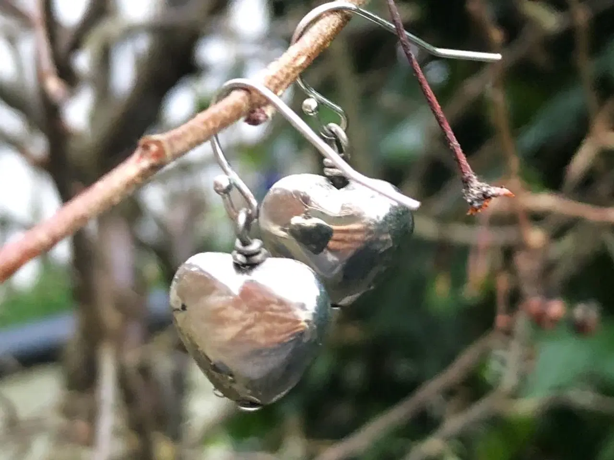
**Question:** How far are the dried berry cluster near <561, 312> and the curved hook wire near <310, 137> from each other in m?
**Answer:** 0.094 metres

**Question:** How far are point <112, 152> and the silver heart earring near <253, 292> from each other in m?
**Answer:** 0.153 metres

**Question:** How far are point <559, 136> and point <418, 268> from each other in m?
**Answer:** 0.053 metres

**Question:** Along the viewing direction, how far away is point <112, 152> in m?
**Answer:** 0.247 metres

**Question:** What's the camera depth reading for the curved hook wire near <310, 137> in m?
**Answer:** 0.096 metres

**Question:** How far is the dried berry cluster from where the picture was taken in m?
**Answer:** 0.177 metres

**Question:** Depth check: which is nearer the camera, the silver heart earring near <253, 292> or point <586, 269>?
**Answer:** the silver heart earring near <253, 292>

